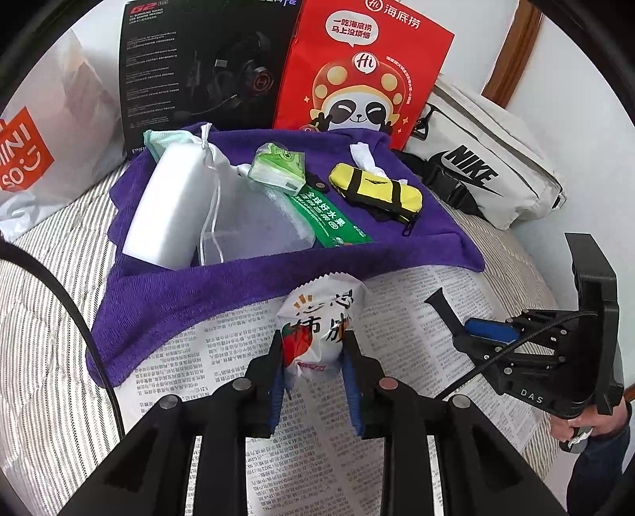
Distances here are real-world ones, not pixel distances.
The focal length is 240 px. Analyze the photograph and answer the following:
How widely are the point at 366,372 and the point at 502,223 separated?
45.6 cm

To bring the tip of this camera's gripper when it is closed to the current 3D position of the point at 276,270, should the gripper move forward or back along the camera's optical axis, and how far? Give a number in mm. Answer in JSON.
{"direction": "forward", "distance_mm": 31}

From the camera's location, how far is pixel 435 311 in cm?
21.2

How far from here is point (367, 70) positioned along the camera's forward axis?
9.36 inches

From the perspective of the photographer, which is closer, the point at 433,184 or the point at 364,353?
the point at 364,353

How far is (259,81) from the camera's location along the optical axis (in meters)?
0.226

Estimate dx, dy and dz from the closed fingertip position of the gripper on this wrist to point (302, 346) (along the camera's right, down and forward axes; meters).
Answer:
(-0.004, -0.005, -0.033)

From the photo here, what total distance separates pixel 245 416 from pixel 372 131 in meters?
0.371

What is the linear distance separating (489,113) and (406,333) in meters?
0.394

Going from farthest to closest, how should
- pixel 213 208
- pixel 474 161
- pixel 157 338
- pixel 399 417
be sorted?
pixel 474 161 → pixel 213 208 → pixel 157 338 → pixel 399 417

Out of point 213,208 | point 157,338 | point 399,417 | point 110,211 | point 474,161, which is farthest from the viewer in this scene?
point 474,161

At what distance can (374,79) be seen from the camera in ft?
0.820

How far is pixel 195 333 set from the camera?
15.2 centimetres

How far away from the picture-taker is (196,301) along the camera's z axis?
0.487 feet

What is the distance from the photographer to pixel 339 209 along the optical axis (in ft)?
0.834

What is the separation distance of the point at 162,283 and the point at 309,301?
0.091 m

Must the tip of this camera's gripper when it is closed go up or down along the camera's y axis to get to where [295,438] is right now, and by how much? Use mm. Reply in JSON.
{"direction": "down", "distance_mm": 67}

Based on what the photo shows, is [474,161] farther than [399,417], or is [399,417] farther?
[474,161]

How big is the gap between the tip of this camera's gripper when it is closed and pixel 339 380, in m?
0.049

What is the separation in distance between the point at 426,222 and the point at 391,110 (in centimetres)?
19.3

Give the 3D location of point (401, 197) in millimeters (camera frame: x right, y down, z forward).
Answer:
(97, -86, 247)

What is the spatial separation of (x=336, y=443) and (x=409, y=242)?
17.3cm

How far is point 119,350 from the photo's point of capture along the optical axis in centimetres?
11.9

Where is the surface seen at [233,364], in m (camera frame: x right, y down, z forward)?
(-0.053, 0.059, 0.147)

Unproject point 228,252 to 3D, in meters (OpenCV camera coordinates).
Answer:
(-0.064, -0.017, 0.174)

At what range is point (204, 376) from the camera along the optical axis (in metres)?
0.138

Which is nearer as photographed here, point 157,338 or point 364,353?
point 157,338
